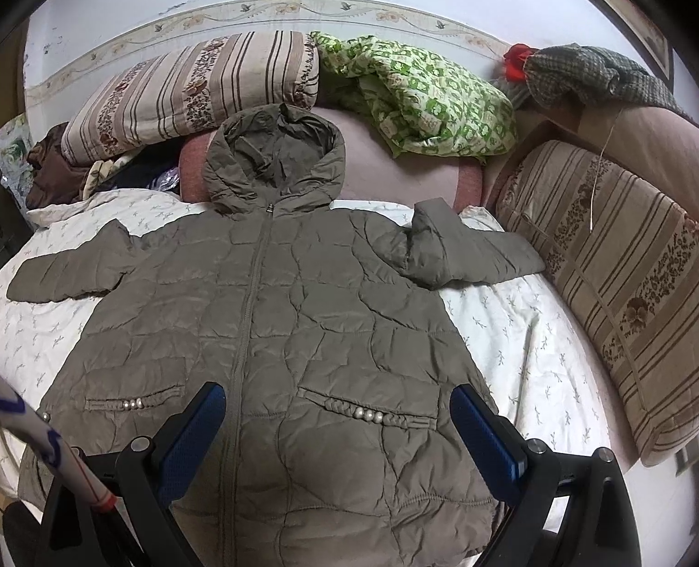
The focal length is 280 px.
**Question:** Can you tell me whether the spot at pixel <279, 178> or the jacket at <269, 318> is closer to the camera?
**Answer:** The jacket at <269, 318>

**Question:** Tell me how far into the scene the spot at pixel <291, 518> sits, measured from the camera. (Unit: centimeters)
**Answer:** About 16.2 centimeters

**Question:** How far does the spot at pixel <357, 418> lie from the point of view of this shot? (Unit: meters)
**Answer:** About 0.242 meters

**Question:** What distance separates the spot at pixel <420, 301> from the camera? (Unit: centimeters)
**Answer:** About 36.7 centimeters

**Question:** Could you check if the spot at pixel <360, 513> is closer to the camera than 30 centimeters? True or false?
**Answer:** True

